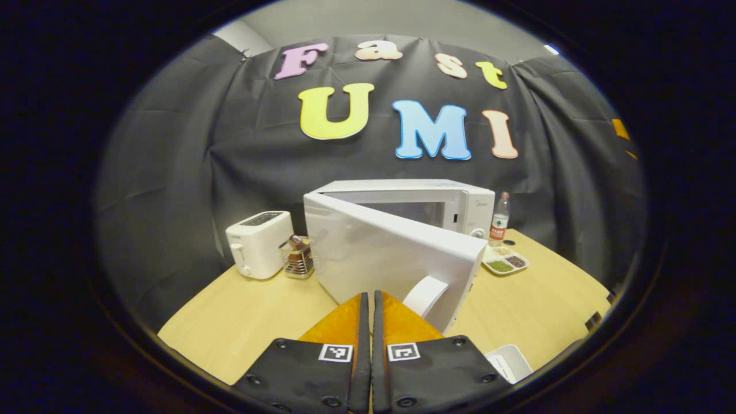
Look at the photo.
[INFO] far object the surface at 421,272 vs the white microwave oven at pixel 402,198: white microwave oven at pixel 402,198
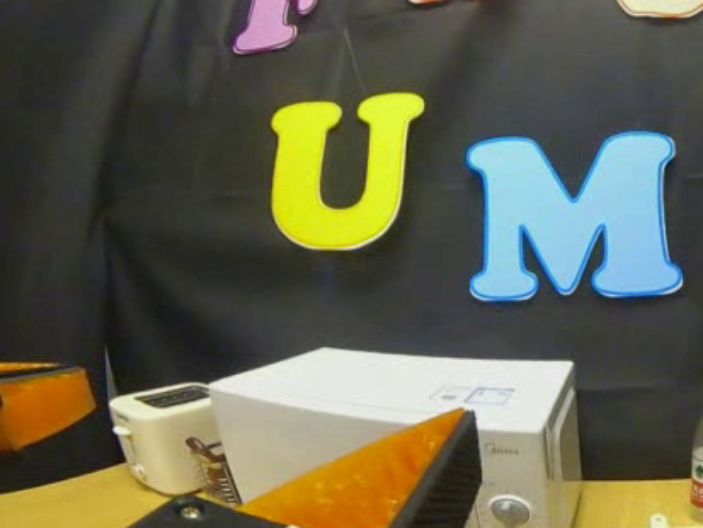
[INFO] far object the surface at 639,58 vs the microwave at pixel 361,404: surface at 639,58
